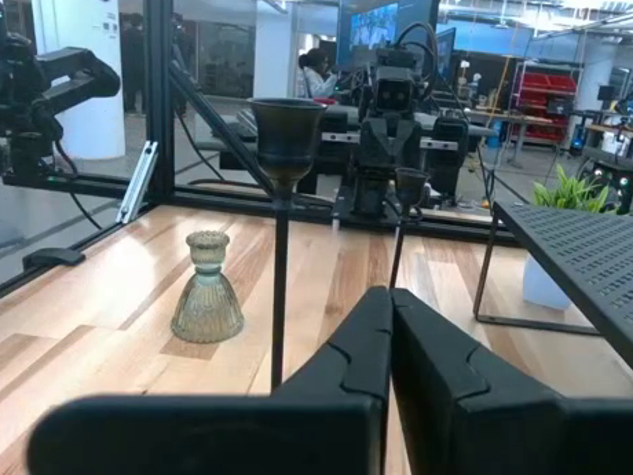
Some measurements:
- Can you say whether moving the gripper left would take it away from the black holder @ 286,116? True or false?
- False
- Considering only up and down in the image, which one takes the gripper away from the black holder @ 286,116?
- Down
